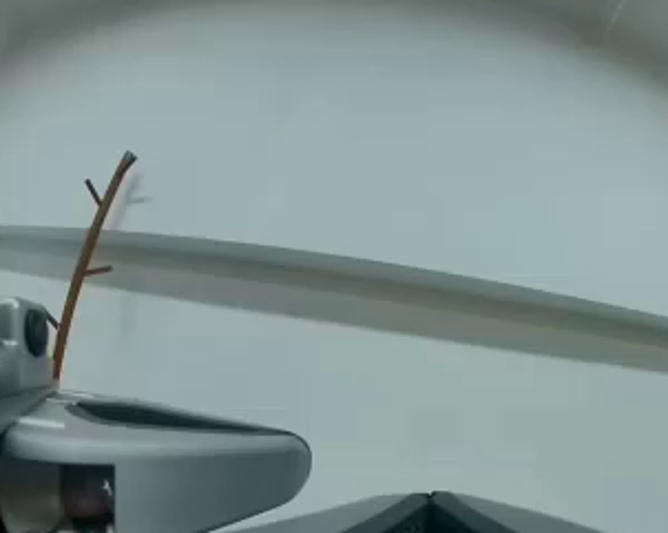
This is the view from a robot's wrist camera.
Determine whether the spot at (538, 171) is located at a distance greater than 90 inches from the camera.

Nope.

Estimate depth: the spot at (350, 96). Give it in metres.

1.193 metres.

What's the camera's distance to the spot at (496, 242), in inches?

34.9 inches.

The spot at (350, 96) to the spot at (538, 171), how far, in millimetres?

707 millimetres.

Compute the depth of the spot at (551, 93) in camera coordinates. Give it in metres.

1.143 metres.

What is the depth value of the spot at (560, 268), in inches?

32.5 inches.

